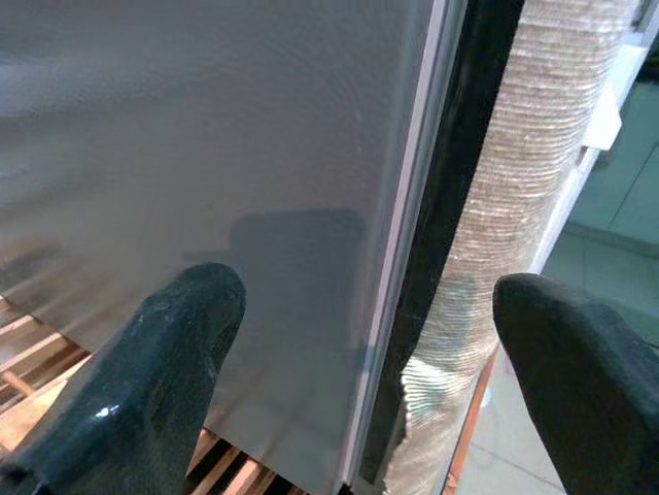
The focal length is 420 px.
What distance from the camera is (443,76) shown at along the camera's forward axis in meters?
0.114

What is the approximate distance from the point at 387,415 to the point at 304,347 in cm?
4.8

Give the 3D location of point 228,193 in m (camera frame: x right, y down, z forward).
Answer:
(-0.046, -0.024, 0.173)

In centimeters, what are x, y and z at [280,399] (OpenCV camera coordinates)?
(-3.2, 8.2, 23.0)

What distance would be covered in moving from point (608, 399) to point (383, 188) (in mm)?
90

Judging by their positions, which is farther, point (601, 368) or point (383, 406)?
point (383, 406)

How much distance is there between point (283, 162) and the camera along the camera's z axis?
15.2 cm

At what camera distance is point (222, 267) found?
0.095m

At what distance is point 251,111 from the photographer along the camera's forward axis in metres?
0.147

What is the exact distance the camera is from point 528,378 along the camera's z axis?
8.5cm

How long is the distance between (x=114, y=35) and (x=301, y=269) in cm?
12.0

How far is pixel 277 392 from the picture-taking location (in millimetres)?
228

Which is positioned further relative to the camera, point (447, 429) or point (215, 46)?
point (447, 429)

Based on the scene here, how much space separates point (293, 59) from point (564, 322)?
0.352ft

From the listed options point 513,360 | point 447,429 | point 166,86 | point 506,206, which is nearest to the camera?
point 513,360

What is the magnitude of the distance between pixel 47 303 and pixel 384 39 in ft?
1.160

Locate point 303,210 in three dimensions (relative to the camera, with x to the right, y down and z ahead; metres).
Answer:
(-0.013, -0.015, 0.158)

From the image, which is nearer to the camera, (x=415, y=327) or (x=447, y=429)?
(x=415, y=327)

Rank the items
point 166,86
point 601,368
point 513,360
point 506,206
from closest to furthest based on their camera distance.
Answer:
point 601,368, point 513,360, point 506,206, point 166,86

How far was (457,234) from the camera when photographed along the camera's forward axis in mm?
136

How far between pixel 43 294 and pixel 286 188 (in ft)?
0.953

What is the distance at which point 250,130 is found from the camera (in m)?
0.152

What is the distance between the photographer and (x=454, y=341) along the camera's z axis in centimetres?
16.5
